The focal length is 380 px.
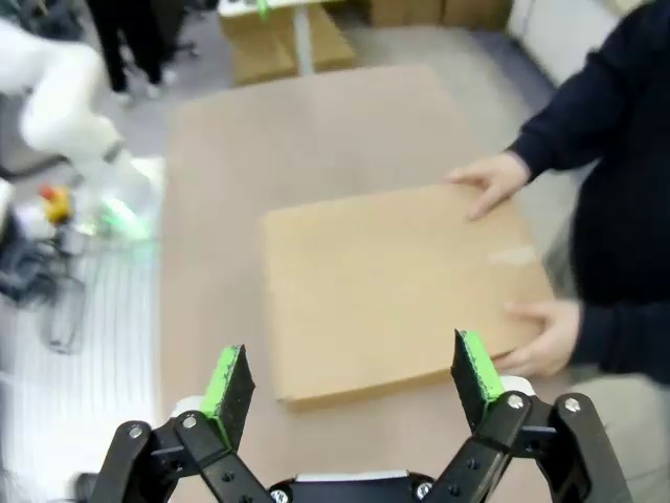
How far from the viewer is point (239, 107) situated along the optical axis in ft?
2.432

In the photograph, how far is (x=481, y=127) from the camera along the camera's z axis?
1832 mm

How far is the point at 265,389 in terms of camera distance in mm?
478

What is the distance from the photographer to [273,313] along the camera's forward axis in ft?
1.371

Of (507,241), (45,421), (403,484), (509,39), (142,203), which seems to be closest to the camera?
(403,484)

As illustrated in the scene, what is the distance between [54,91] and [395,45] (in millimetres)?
2238

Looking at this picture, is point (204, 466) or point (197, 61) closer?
point (204, 466)

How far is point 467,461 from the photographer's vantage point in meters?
0.075

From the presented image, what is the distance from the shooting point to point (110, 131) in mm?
611

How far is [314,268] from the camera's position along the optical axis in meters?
0.447

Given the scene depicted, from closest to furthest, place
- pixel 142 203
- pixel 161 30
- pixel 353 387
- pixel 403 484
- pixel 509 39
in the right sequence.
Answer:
pixel 403 484, pixel 353 387, pixel 142 203, pixel 161 30, pixel 509 39

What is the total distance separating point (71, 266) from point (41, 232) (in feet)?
0.548

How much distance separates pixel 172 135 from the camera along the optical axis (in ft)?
2.313

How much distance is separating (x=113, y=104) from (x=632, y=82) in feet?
8.732

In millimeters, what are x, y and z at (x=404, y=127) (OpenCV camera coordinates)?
(135, -258, 706)

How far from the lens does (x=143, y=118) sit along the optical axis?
1972 mm

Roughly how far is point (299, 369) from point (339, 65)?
1.694m

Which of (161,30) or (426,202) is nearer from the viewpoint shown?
(426,202)

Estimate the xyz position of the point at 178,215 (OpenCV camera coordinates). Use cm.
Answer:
(-27.0, -7.6, 61.3)

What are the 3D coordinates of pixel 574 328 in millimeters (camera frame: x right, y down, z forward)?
(275, 80, 374)

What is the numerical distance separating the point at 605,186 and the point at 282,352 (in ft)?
1.693

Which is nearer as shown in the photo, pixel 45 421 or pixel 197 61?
pixel 45 421

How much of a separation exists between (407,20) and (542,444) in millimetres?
2756
